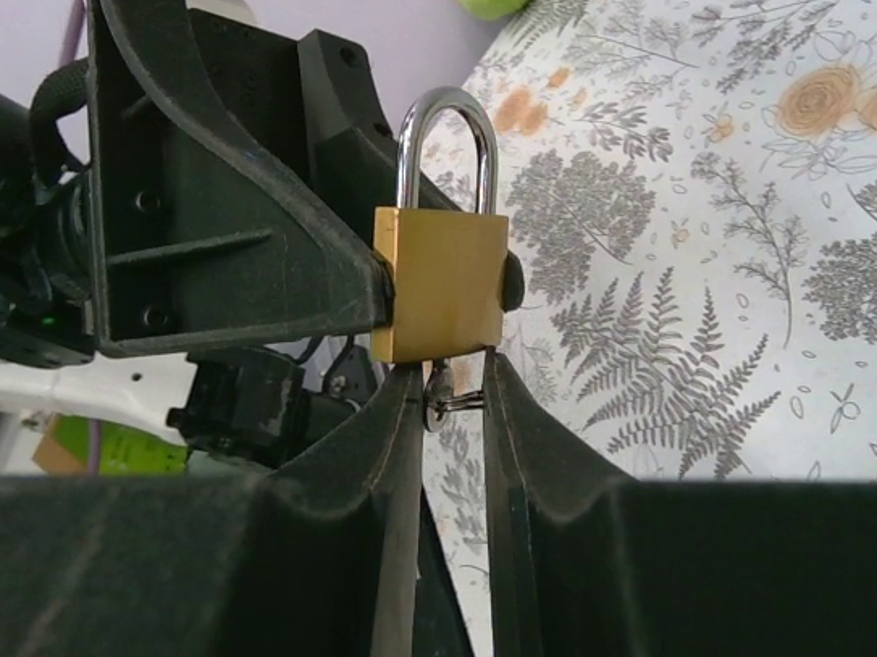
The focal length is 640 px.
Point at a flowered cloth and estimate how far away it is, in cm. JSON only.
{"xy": [729, 96], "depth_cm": 36.5}
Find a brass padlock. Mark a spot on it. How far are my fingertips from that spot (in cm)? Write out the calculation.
Where the fingertips would meet: at (456, 366), depth ~ 14.9 cm
Brass padlock: at (446, 254), depth ~ 13.3 cm
Ahead = object depth - fingertip depth = 13.3 - 14.9 = -1.6 cm
Right of the fingertips ~ -0.2 cm
Down from the fingertips ~ -2.5 cm
Straight-line distance = sqrt(ahead**2 + right**2 + down**2) = sqrt((-1.6)**2 + (-0.2)**2 + (-2.5)**2) = 3.0 cm
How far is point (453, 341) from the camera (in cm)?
13.6
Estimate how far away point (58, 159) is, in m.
0.224
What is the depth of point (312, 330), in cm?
12.9
